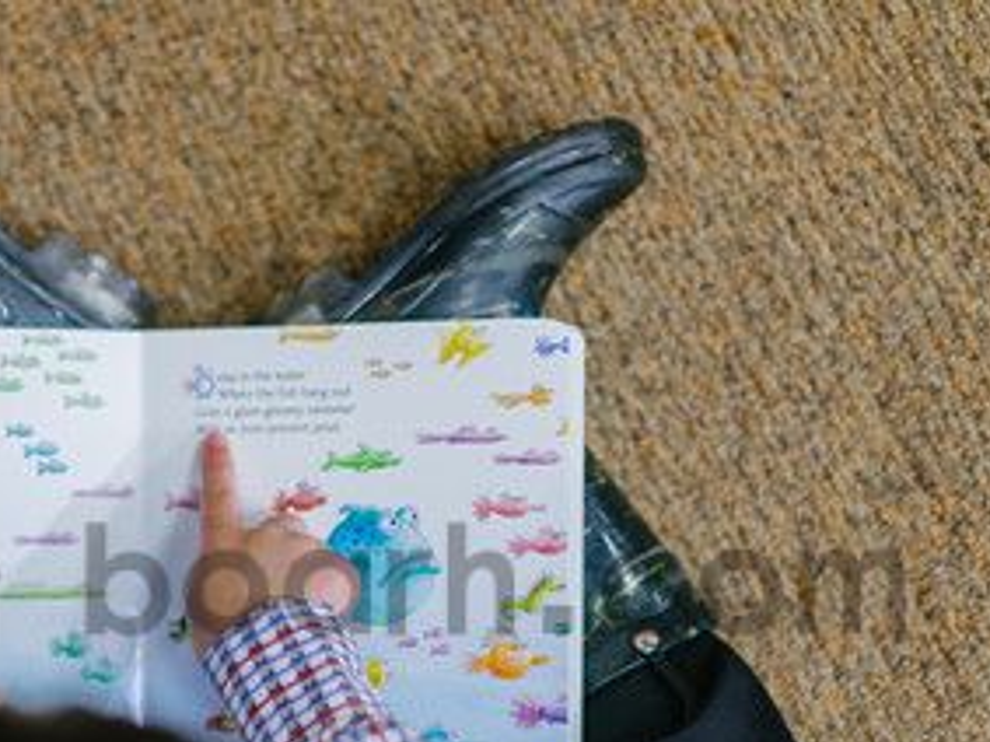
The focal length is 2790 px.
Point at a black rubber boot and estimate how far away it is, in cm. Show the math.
Location: (519, 274)
Opposite edges: (470, 176), (652, 659)
Size in the image = √((652 − 470)² + (659 − 176)²) = 516 px
True size ≈ 20.7 cm
Depth = focal length × true size / size in the image = 2790 × 20.7 / 516 = 111.9 cm
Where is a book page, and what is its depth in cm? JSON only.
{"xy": [400, 516], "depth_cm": 108.4}
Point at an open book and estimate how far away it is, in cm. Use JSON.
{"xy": [103, 523], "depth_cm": 109.0}
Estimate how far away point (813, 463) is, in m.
1.167
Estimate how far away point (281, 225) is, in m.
1.168
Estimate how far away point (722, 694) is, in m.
1.085
